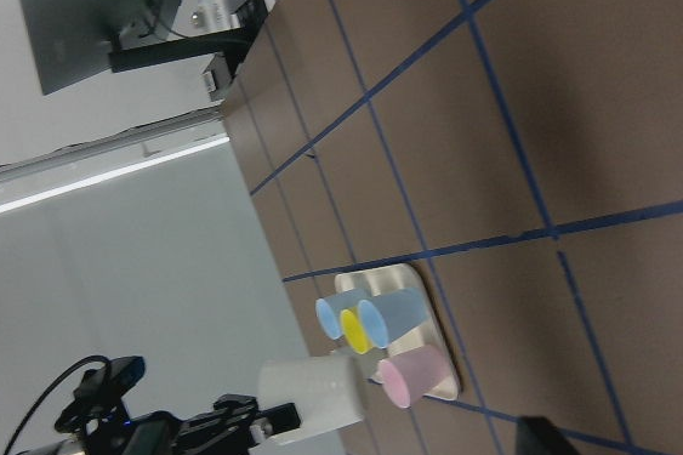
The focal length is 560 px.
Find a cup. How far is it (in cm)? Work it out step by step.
Pixel: (411, 374)
Edge pixels: (385, 390), (439, 350)
Size in pixels = sqrt((439 - 385)^2 + (390 - 350)^2) = 67 px
True size ≈ 10.3 cm
Distance = focal length * true size / size in pixels = 560 * 10.3 / 67 = 86.1 cm
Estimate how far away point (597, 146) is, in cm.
48.8
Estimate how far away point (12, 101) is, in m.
1.82
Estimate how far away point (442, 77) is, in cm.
63.8
